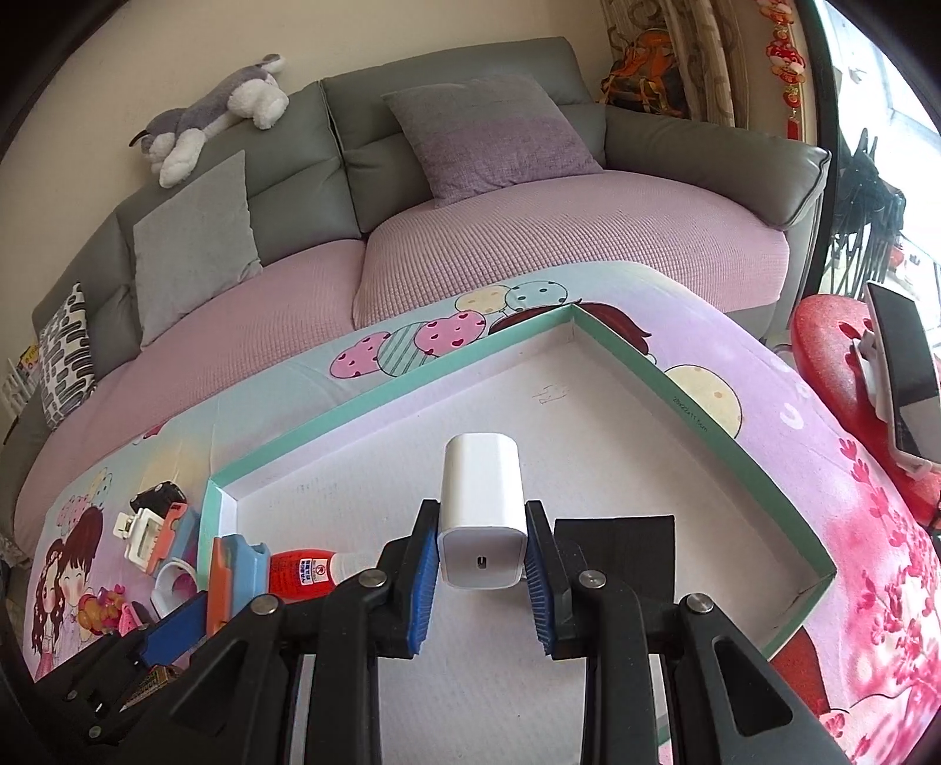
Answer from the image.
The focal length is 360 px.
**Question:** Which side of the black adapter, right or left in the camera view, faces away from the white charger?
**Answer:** right

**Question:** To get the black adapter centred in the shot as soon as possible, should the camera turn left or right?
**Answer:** right

